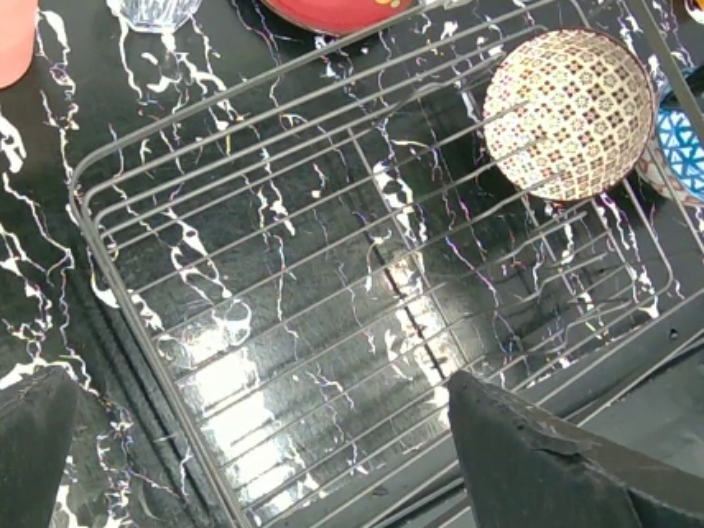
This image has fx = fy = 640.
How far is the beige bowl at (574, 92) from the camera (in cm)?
42.4
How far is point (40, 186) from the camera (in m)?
0.411
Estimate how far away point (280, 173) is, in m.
0.460
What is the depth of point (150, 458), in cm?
40.7
